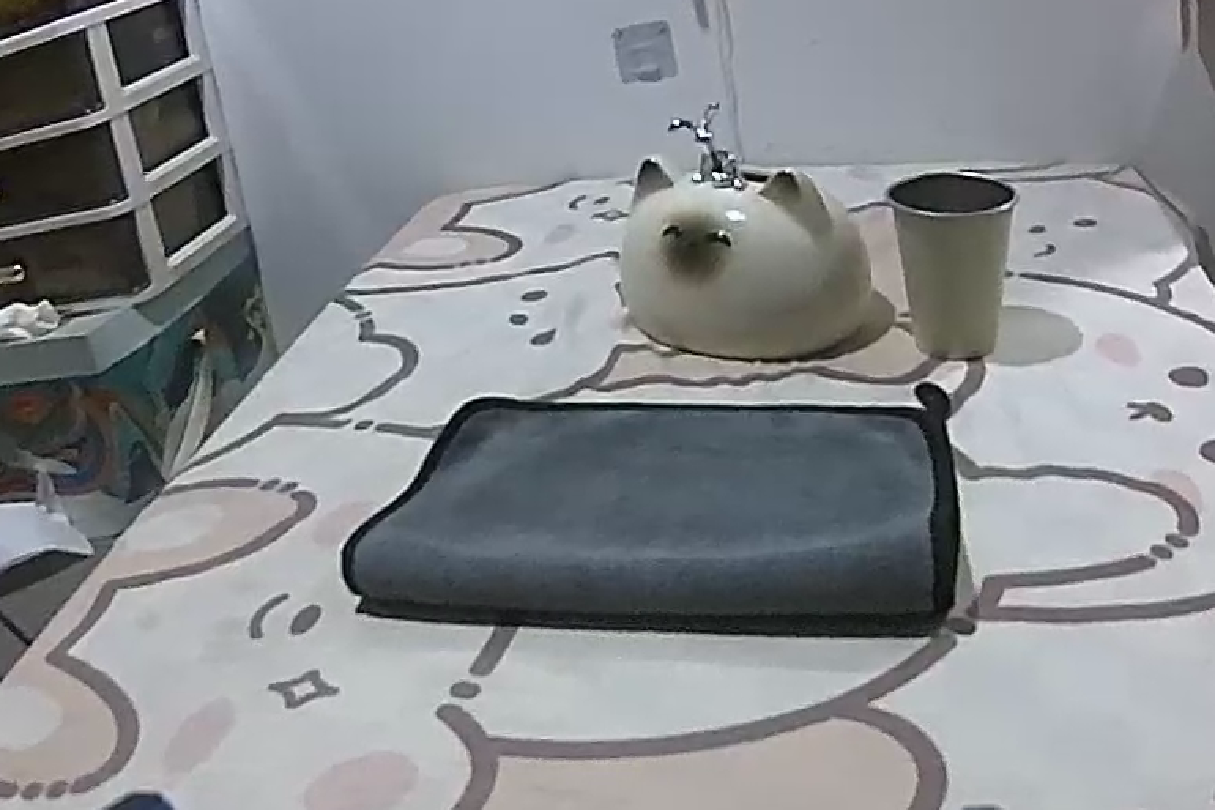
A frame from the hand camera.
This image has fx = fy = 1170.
Input: After an up-down flip of the picture, where would the white cat-shaped ceramic sit relative to the metal cup: right or left?
Output: left
Input: Which has fewer pixel columns between it and the image's left edge: the metal cup or the white cat-shaped ceramic?
Output: the white cat-shaped ceramic
